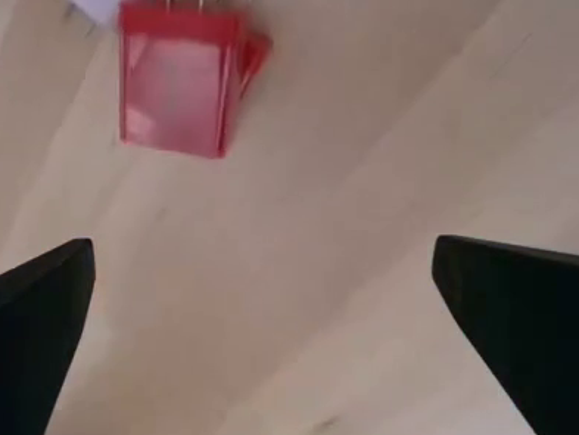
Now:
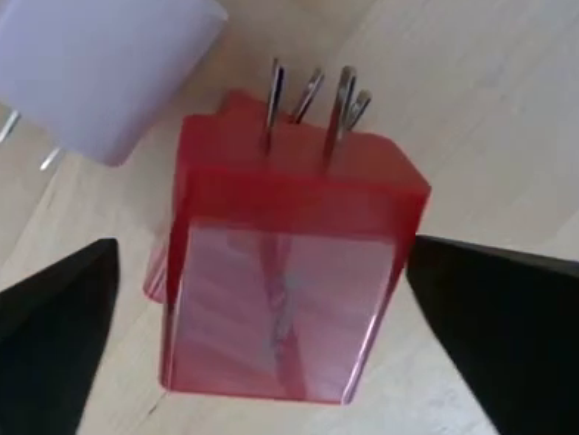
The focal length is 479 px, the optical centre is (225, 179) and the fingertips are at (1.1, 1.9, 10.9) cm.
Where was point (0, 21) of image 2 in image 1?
out of view
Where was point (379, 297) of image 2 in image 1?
[216, 76]
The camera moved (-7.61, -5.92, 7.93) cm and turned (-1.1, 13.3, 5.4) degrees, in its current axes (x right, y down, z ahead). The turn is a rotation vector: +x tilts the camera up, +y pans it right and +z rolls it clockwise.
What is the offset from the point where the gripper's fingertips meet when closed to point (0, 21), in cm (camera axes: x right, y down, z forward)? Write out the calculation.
In image 1: out of view, so can't triangulate
Estimated depth ≈ 9.5 cm
Right of the camera = (x - centre x) · depth / focal length = (0 - 225) · 9.5 / 479 = -4.5 cm
Down from the camera = (y - centre y) · depth / focal length = (21 - 179) · 9.5 / 479 = -3.1 cm
From the fingertips = (right, down, depth) - fingertips = (-4.5, -3.1, 9.5) - (1.1, 1.9, 10.9) = (-5.6, -5.0, -1.4) cm
Between the fingers? no
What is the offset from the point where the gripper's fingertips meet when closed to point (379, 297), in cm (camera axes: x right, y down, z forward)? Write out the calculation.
In image 1: (216, 76)
Lens distortion: small
Without the rotation = (216, 76) rotated by (1.1, -13.3, -5.4) degrees = (91, 69)
Shift in x = 91 - 379 = -288 px
Pixels from centre = 91 - 225 = -134 px
Depth = (focal length · move right - pixels from centre · move ahead) / shift = (479 · (-7.61) - (-134) · 7.93) / (-288) = (-3645.19 - (-1062.62)) / (-288) = -2582.57 / (-288) = 9.0 cm
Right of the camera = (x - centre x) · depth / focal length = (379 - 225) · 9.0 / 479 = 2.9 cm
Down from the camera = (y - centre y) · depth / focal length = (297 - 179) · 9.0 / 479 = 2.2 cm
From the fingertips = (right, down, depth) - fingertips = (2.9, 2.2, 9.0) - (1.1, 1.9, 10.9) = (1.8, 0.3, -1.9) cm
Between the fingers? yes
